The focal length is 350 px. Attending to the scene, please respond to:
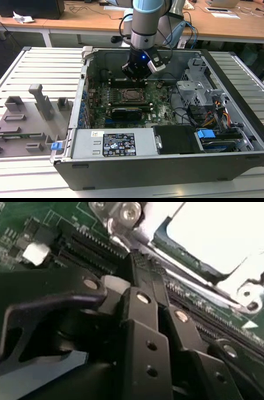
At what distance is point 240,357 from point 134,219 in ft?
0.232

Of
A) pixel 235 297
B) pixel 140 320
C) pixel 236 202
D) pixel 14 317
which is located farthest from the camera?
pixel 235 297

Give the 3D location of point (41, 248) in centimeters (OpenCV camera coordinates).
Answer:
(-3.7, -2.2, 14.4)

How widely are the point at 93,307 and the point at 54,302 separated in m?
0.016

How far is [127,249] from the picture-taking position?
16.0cm

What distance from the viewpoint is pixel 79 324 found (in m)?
0.108

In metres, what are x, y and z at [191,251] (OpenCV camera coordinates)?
(0.026, -0.022, 0.155)

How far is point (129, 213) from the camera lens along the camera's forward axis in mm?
147

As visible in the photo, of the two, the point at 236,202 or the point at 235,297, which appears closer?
the point at 236,202

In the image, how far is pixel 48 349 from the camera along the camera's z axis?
105 mm

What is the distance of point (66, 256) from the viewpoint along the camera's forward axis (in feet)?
0.524

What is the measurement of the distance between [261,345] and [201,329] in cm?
3.7

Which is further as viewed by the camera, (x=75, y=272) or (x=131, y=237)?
(x=131, y=237)

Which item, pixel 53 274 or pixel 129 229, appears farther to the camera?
pixel 129 229

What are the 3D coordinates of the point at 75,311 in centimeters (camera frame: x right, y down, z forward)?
(-1.7, 0.3, 10.5)

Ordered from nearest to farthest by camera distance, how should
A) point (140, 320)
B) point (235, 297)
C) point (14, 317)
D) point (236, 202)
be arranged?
point (14, 317) → point (140, 320) → point (236, 202) → point (235, 297)

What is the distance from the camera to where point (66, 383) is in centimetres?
7.6

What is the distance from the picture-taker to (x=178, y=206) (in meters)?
0.145

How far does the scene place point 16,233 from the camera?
15.7 cm

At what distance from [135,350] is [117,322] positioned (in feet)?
0.077

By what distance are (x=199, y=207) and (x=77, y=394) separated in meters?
0.100

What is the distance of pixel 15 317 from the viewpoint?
0.278 feet

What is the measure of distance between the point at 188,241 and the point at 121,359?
0.083 meters
